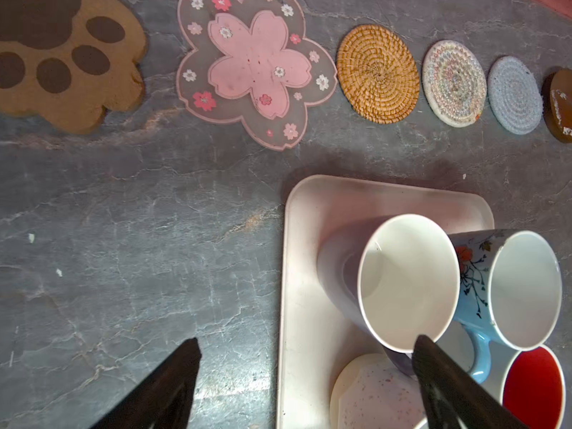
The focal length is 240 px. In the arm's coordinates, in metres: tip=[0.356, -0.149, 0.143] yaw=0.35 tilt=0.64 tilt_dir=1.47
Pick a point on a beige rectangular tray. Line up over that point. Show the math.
Beige rectangular tray: pixel (322, 208)
Going straight down, the gripper lands at: (257, 287)
Gap right in the image ≈ 0.061 m
Gap up in the image ≈ 0.069 m
Image right, in the arm's axes = (cos(yaw), sin(yaw)) = (cos(0.35), sin(0.35)) = (0.939, 0.343)
Image up, in the arm's axes = (-sin(yaw), cos(yaw)) = (-0.343, 0.939)
Move = gap right × image right + gap up × image up = 0.061 × (0.939, 0.343) + 0.069 × (-0.343, 0.939) = (0.034, 0.086) m
New position = tip + move = (0.356, -0.149) + (0.034, 0.086) = (0.390, -0.063) m
Length of the move = √(0.034² + 0.086²) = 0.092 m
Lined up to begin with (within 0.02 m)? 0.092 ≥ 0.02, so no
